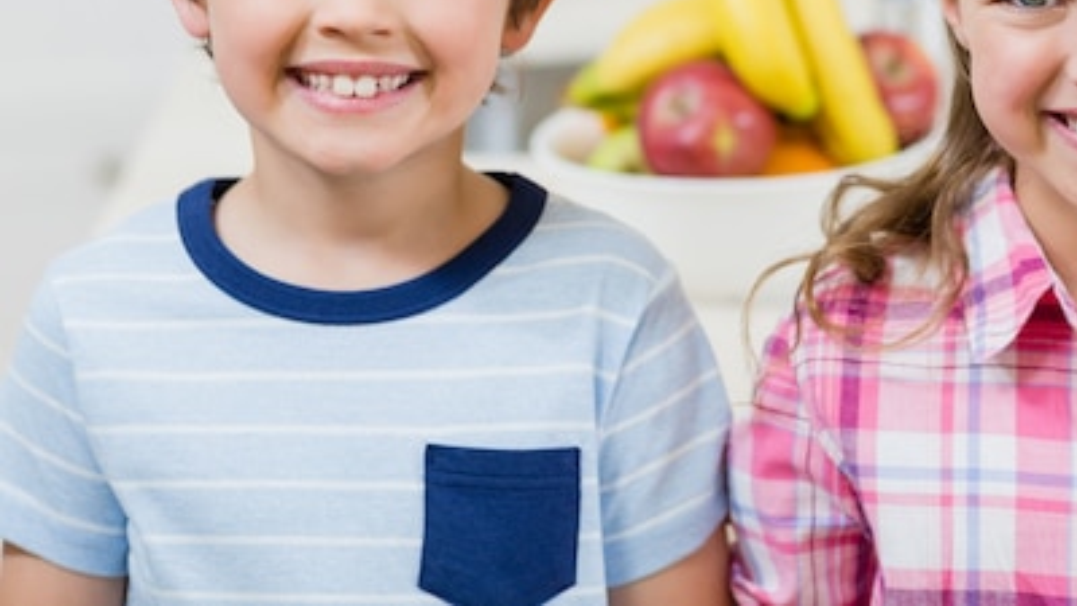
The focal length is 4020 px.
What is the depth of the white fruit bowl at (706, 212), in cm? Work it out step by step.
Edge pixels: (529, 138), (910, 169)
Physical size ≈ 18.7 cm
Size in pixels = √((910 - 529)² + (169 - 138)²) = 382 px
Distance = focal length × physical size / size in pixels = 4020 × 18.7 / 382 = 196.8 cm
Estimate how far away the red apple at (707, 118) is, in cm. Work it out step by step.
Edge pixels: (636, 121), (776, 121)
Physical size ≈ 6.9 cm
Size in pixels = 776 - 636 = 140 px
Distance = focal length × physical size / size in pixels = 4020 × 6.9 / 140 = 198.1 cm
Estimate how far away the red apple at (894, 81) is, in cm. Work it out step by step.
Edge pixels: (876, 28), (920, 140)
Physical size ≈ 6.1 cm
Size in pixels = √((920 - 876)² + (140 - 28)²) = 120 px
Distance = focal length × physical size / size in pixels = 4020 × 6.1 / 120 = 204.3 cm
